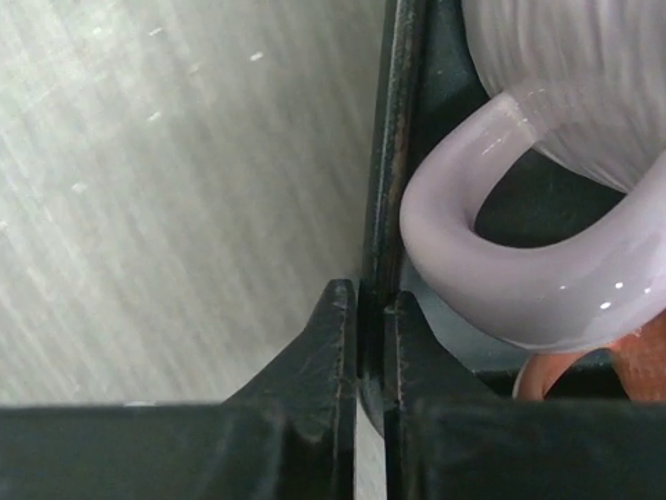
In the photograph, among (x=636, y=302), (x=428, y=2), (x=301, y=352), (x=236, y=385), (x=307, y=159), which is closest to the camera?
(x=636, y=302)

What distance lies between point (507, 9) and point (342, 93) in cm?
4.4

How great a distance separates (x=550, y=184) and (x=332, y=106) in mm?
57

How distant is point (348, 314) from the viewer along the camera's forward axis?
0.123 metres

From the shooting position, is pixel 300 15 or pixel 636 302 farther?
pixel 300 15

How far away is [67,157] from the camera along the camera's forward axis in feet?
0.445

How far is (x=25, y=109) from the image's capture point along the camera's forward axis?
130 mm

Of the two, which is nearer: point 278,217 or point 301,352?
point 301,352

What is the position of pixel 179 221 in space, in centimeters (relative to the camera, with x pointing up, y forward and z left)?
(0.7, 14.6, 3.6)

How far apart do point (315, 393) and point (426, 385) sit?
0.052ft

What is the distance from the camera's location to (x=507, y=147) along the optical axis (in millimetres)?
117

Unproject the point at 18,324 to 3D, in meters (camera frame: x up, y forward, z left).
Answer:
(-0.018, 0.150, 0.074)

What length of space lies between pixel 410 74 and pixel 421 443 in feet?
0.349

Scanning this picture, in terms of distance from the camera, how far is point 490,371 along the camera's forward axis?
0.168 m

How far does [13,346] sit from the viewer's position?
152 millimetres

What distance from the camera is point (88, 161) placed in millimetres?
137

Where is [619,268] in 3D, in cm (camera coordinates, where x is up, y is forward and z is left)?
(-0.3, 7.8, -3.9)

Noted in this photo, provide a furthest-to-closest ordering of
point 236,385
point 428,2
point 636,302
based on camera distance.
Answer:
point 236,385, point 428,2, point 636,302

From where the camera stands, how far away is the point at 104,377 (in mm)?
159

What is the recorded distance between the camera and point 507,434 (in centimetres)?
3.3

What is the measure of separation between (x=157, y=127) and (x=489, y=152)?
0.239ft

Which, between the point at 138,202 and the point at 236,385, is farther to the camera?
the point at 236,385
